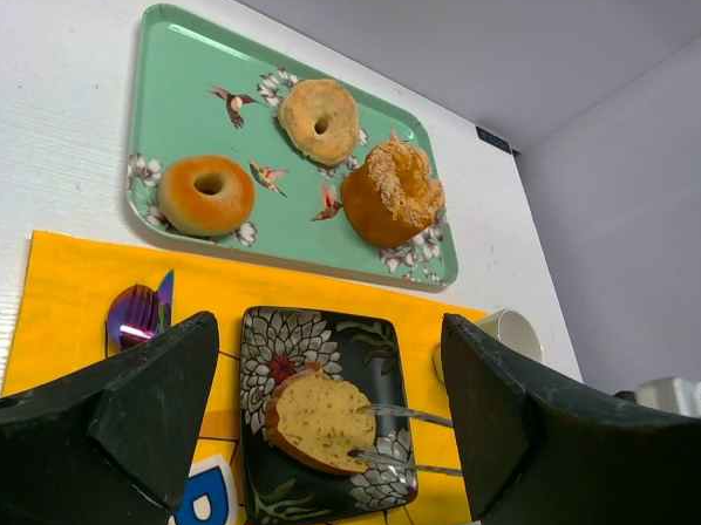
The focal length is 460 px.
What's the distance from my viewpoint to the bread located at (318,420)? Looking through the camera, the bread located at (318,420) is about 41.9cm away.
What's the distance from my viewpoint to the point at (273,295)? Looking through the camera, the point at (273,295) is about 47.5cm away.
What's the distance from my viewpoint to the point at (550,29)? Looking through the camera, the point at (550,29) is about 74.6cm away.
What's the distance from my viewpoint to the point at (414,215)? Looking through the camera, the point at (414,215) is about 54.7cm away.
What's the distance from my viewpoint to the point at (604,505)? Looking through the camera, the point at (604,505) is about 6.0cm away.
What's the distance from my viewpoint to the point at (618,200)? Looking through the camera, the point at (618,200) is about 85.0cm away.
